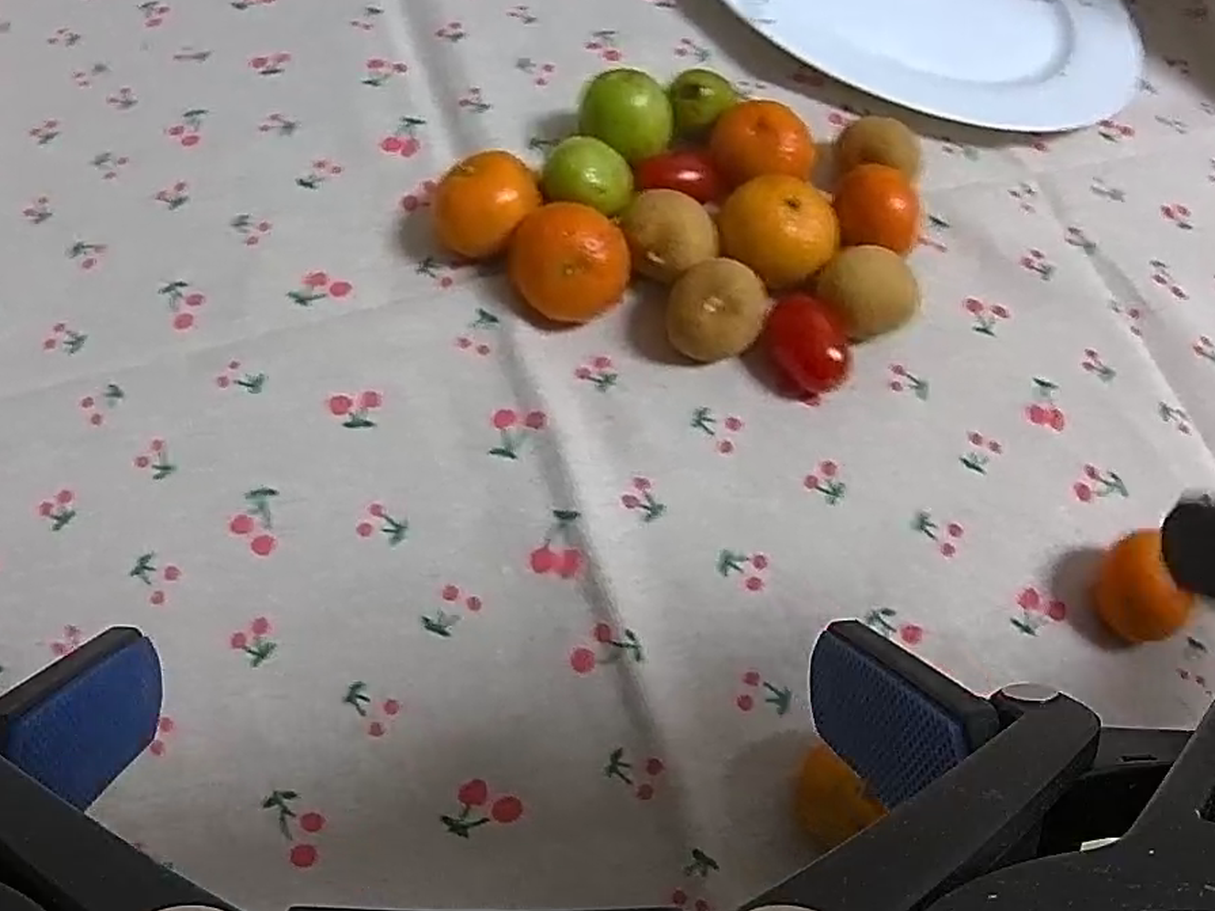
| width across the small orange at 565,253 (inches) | 1.3 |
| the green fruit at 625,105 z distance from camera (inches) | 11.8 |
